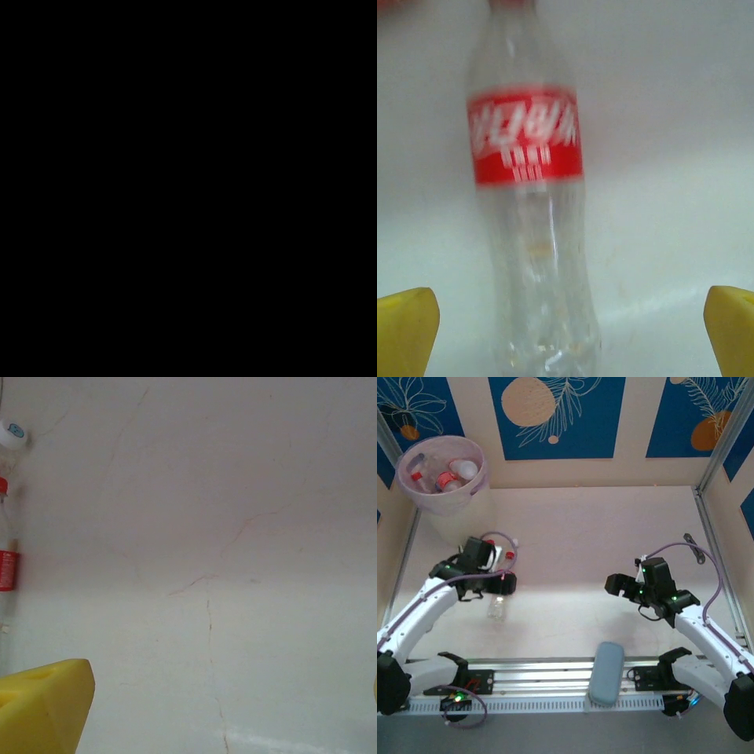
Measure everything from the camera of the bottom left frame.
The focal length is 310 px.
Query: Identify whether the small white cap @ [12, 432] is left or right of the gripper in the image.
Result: Going by the photo, left.
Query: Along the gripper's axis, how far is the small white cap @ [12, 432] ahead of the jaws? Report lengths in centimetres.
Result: Something like 31.0 centimetres.
